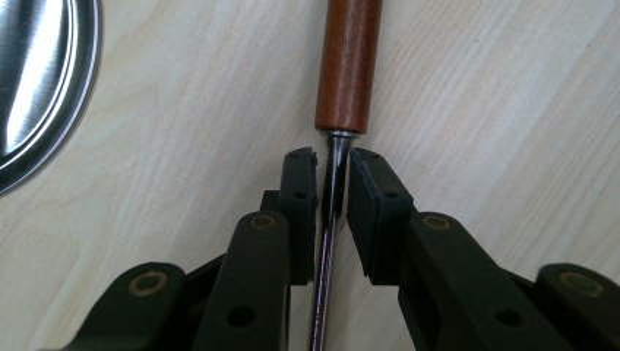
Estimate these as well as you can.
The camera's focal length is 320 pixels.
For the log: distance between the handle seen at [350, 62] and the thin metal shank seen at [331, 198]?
Best guess: 4.1 cm.
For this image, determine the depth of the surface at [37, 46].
Estimated at 11.7 cm.
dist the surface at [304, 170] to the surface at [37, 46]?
Looks like 11.3 cm.
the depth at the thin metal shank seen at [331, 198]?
About 10.0 cm.
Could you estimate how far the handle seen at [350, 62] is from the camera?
The handle seen at [350, 62] sits about 9.1 cm away.
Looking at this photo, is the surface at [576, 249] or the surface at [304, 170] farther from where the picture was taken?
Farther: the surface at [576, 249]
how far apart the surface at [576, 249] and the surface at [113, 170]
Close to 17.8 cm.
